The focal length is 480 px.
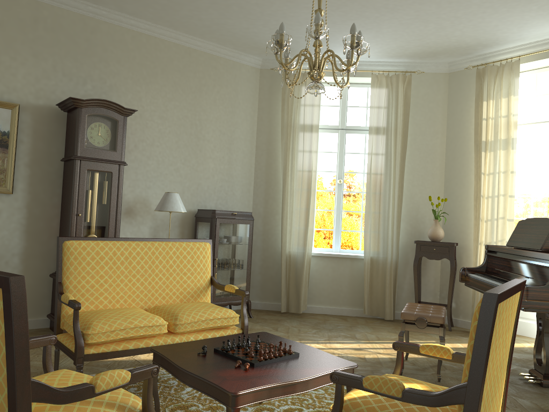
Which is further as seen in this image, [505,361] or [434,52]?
[434,52]

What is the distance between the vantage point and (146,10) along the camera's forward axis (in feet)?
17.8

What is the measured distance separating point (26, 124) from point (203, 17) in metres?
2.29

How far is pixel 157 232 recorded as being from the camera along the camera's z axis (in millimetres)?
5970

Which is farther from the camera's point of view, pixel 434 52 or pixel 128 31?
pixel 434 52

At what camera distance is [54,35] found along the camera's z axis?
5175 millimetres

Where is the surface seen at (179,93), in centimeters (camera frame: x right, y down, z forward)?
(-122, -145, 614)

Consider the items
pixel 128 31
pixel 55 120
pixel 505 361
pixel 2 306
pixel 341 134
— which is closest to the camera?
pixel 2 306

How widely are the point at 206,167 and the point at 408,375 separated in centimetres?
367

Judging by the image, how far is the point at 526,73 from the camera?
617 cm

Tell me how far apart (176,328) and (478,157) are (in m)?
4.53

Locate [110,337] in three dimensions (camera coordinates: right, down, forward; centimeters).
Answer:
(-107, 86, 311)

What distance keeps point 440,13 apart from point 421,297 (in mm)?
3686

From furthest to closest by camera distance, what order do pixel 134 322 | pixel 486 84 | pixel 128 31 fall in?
pixel 486 84
pixel 128 31
pixel 134 322

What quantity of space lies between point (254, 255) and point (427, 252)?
237 cm

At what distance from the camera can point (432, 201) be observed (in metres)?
6.66

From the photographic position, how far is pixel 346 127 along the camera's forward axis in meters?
7.11

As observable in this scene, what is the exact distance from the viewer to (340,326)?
5.96m

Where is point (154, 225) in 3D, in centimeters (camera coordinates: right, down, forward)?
(-150, 24, 594)

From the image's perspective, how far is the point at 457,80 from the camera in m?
6.59

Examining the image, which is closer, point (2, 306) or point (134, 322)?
point (2, 306)

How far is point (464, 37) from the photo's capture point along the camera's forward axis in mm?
5698

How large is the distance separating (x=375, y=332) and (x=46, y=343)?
4323mm
